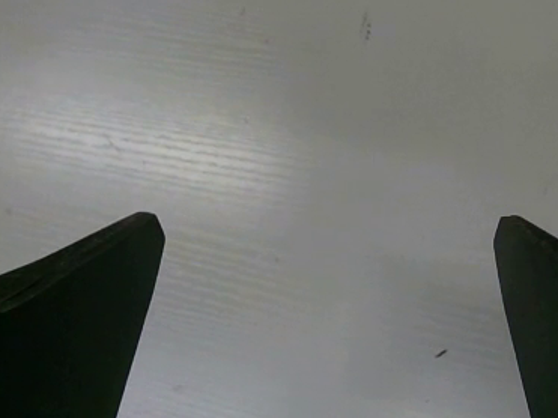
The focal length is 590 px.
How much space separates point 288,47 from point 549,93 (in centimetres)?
14.8

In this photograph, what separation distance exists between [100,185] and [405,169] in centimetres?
17.4

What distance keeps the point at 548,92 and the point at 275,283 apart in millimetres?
182

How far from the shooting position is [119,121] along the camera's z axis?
350mm

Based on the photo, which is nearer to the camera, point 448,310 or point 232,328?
point 448,310

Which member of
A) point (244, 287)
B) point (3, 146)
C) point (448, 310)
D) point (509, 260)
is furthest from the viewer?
point (3, 146)

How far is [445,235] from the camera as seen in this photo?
1.030 feet

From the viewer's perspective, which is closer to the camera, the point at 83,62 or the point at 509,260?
the point at 509,260

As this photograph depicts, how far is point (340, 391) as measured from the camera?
1.065 feet

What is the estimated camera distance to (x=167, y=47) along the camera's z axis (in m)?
0.344

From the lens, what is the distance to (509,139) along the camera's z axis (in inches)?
12.10

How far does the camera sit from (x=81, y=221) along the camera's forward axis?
353mm

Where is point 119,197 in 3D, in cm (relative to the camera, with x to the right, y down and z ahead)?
(-9.0, -0.7, 34.9)

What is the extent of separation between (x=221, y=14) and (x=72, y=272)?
0.852ft

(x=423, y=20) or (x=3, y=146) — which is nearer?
(x=423, y=20)

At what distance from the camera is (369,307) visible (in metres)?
0.322

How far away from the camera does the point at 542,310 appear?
0.113m

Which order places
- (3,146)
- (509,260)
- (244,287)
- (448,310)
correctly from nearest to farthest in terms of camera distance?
1. (509,260)
2. (448,310)
3. (244,287)
4. (3,146)

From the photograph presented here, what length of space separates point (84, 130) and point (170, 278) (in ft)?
0.328

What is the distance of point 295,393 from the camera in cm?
32.9

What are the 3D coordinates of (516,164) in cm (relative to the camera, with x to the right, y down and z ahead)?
(12.8, -2.4, 30.7)

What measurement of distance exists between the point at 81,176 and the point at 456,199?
21.3 centimetres

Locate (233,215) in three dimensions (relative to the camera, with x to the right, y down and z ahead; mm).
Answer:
(-24, 3, 336)
